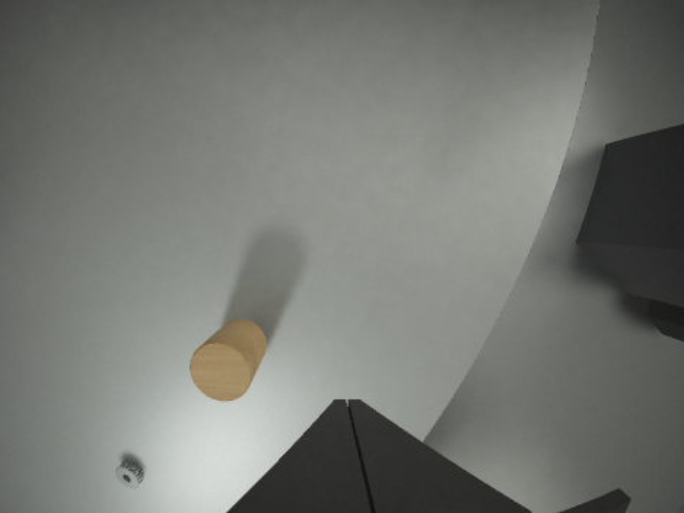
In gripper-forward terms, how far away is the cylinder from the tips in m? about 0.036 metres
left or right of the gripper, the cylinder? left
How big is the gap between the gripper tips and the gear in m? about 0.233 metres
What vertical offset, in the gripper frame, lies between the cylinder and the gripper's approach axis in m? up: 0.008 metres
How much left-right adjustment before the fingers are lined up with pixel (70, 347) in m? left: 0.226 metres
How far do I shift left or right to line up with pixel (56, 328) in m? left: 0.241 metres
